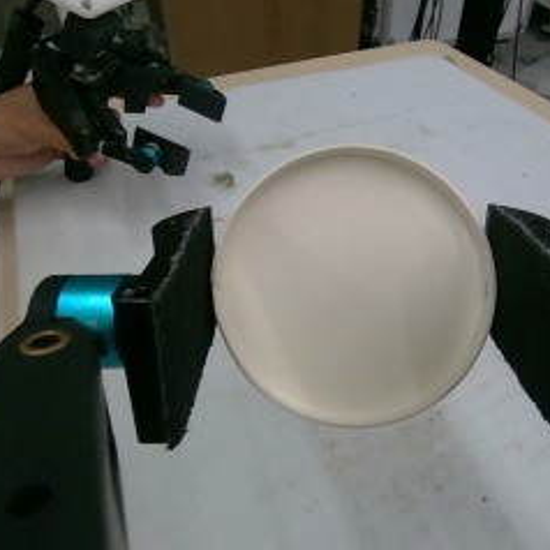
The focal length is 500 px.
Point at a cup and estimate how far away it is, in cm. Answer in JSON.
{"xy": [352, 283], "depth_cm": 9.7}
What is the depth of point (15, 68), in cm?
36.5
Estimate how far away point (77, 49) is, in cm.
34.3
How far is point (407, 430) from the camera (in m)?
0.262
